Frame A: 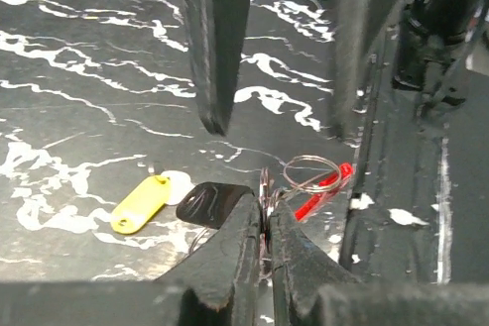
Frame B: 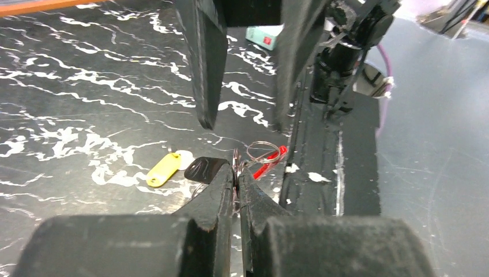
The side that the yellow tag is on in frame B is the left.
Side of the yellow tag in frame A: left.
